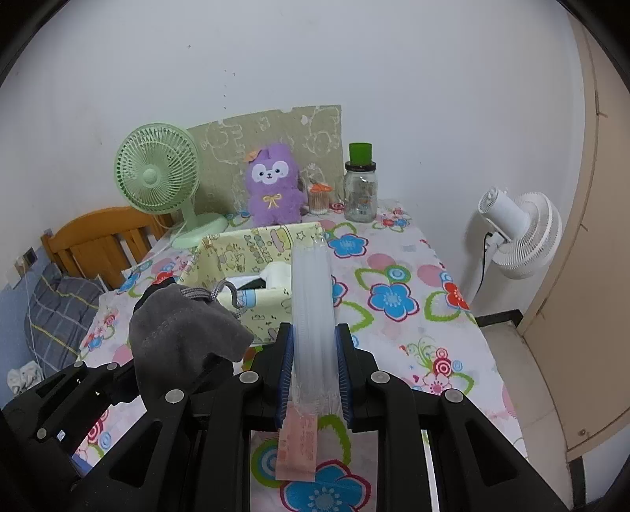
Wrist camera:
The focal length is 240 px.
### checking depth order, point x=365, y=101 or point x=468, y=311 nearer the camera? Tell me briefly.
Point x=468, y=311.

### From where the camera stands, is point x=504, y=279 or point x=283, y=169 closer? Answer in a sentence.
Pretty sure it's point x=283, y=169.

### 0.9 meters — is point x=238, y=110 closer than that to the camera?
Yes.

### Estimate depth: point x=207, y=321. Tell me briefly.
Close to 0.109 meters.

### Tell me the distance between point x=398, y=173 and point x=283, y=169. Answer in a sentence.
My estimate is 0.326 meters.

